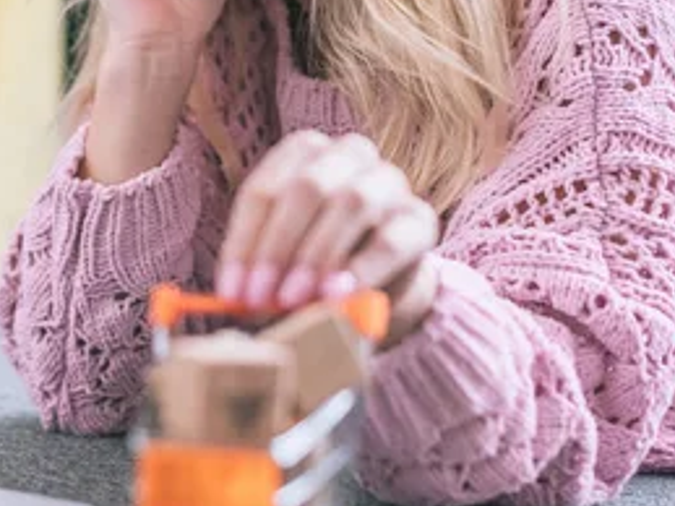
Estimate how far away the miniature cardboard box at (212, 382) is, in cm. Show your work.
Edge pixels: (148, 385), (296, 385)
Real size: about 4.7 cm
Size in pixels = 296 - 148 = 148 px
Focal length: about 1870 px
Depth = focal length * real size / size in pixels = 1870 * 4.7 / 148 = 59.4 cm
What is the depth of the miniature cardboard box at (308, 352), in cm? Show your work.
Edge pixels: (286, 404), (369, 363)
Real size: about 3.2 cm
Size in pixels = sqrt((369 - 286)^2 + (404 - 363)^2) = 93 px
Depth = focal length * real size / size in pixels = 1870 * 3.2 / 93 = 64.3 cm
